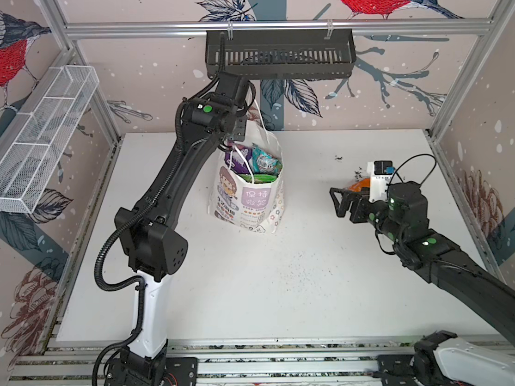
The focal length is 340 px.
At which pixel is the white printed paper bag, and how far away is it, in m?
(256, 207), 0.845 m
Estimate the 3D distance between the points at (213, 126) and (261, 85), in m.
0.591
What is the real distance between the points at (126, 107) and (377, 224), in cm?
91.3
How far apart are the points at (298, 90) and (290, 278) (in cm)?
61.2
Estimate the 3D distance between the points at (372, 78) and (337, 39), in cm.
23.2
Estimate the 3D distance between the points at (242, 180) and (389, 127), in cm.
73.2
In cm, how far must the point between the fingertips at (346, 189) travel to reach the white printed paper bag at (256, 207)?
22.6
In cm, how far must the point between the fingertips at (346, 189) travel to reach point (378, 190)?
11.1
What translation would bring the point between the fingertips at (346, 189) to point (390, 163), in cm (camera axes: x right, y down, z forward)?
6.7, -6.4, -10.9
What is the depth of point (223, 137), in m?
0.626
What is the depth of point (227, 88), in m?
0.655
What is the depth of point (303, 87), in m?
1.137
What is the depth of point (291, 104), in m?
1.181
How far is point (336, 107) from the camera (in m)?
1.199
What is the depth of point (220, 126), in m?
0.603
